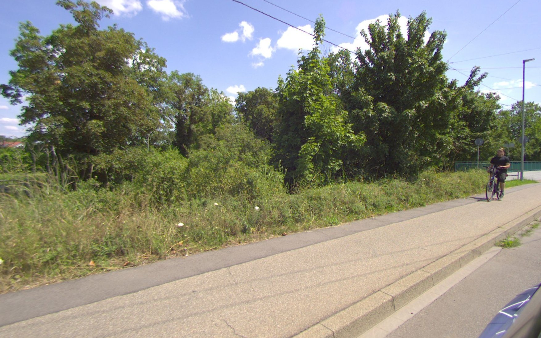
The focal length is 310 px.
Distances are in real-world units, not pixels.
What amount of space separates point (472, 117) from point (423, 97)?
955 inches

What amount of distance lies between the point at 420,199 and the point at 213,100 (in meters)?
33.2

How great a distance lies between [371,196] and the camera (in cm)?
773

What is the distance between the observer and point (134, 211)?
20.0 feet

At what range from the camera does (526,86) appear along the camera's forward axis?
73.2ft

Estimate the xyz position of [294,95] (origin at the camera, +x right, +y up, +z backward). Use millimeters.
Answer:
(593, 1758, -7571)

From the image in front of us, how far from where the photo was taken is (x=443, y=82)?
1076cm

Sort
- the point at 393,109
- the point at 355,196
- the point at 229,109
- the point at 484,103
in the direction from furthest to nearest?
the point at 229,109 > the point at 484,103 > the point at 393,109 > the point at 355,196

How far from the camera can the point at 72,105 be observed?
13.7 m

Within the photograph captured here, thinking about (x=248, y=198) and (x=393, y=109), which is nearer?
(x=248, y=198)

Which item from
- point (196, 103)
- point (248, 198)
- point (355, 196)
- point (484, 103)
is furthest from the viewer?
point (196, 103)

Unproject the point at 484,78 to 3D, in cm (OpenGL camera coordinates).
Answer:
(666, 270, -962)

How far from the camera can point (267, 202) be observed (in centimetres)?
579

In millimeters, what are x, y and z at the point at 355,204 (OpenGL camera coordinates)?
(1904, -770, -6972)

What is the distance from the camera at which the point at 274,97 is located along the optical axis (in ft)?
30.9

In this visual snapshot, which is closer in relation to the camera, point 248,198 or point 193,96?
point 248,198

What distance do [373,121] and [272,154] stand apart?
3.33 meters

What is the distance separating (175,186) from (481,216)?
720 cm

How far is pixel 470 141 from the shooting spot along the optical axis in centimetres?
2896

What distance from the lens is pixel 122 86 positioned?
13714 millimetres

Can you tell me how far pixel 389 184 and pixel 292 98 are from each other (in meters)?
3.72

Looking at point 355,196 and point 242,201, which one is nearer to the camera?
point 242,201

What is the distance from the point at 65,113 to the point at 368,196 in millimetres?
13289
